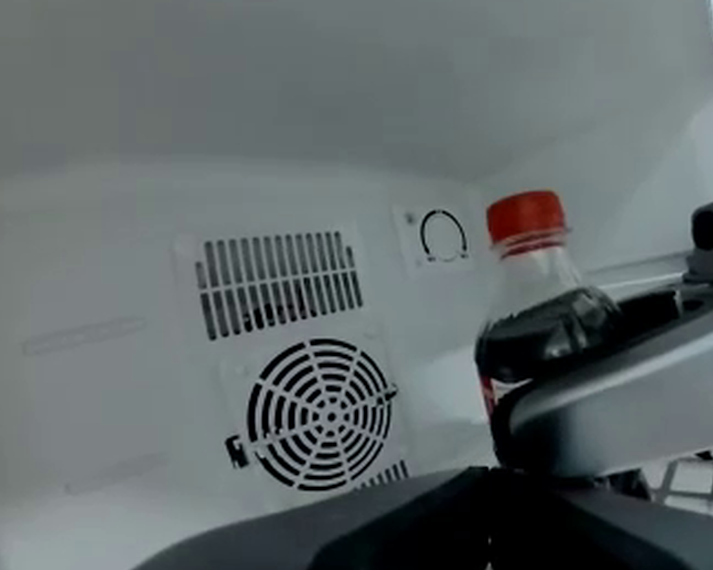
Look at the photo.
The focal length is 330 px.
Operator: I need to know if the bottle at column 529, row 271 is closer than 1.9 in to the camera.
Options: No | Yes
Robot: No
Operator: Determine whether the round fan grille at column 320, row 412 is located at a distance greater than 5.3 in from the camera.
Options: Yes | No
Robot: Yes
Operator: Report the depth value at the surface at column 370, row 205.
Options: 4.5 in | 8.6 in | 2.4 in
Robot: 8.6 in
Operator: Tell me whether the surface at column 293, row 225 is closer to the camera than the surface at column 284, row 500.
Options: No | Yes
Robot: No
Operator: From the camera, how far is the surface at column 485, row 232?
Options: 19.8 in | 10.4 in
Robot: 10.4 in
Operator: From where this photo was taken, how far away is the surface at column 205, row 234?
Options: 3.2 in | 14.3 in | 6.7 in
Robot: 6.7 in
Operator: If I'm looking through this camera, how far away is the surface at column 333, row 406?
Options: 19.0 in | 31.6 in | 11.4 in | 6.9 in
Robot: 6.9 in
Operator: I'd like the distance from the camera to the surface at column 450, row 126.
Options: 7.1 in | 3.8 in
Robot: 7.1 in
